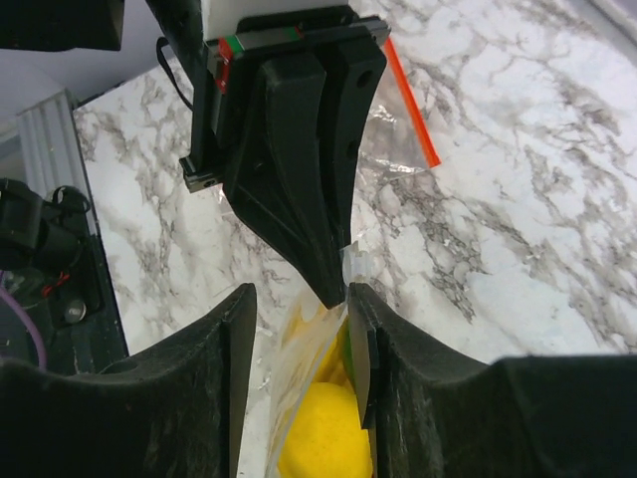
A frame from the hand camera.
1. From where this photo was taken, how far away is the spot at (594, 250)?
40.8 cm.
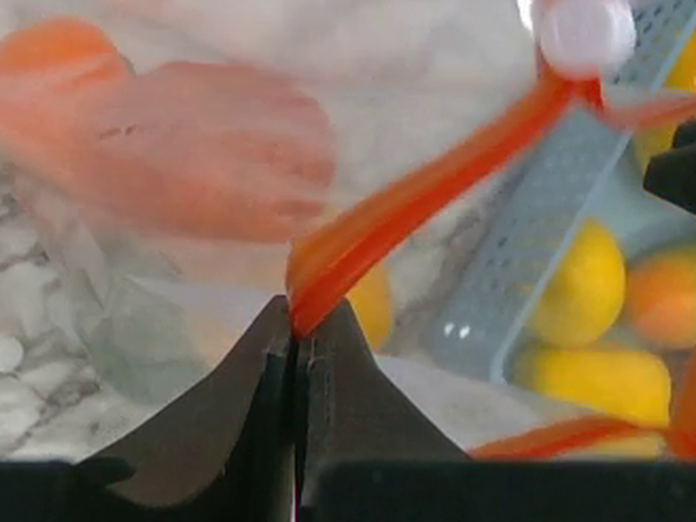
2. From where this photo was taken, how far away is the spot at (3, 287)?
38.3 cm.
